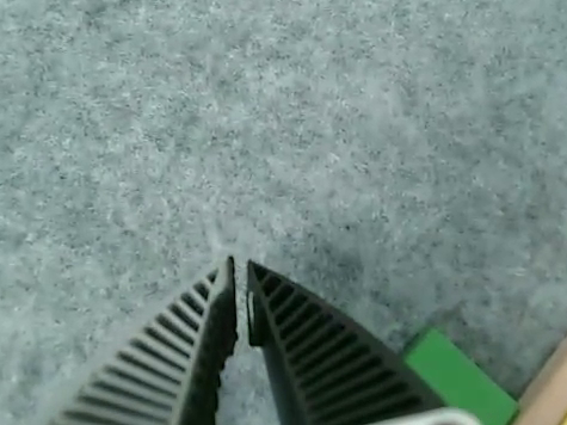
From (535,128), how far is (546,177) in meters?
0.018

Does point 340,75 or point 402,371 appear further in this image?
point 340,75

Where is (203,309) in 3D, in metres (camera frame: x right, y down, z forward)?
(-0.016, 0.019, 0.108)

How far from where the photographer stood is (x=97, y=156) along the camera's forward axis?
0.180m

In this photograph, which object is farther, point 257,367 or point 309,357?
point 257,367

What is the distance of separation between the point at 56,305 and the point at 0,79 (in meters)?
0.078

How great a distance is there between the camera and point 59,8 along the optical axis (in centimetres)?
19.0

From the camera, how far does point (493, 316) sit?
176mm

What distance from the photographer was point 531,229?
7.19 inches

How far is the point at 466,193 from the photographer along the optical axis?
7.24 inches

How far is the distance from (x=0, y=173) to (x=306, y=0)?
120 mm

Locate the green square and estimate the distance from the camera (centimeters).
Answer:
(461, 381), 16.4 centimeters

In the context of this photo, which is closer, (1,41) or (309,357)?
(309,357)

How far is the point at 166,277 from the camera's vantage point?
17.3 cm

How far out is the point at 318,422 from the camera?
0.082m

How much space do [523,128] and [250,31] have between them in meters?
0.104

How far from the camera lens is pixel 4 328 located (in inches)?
6.61

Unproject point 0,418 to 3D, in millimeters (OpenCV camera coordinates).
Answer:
(-83, 60, 163)
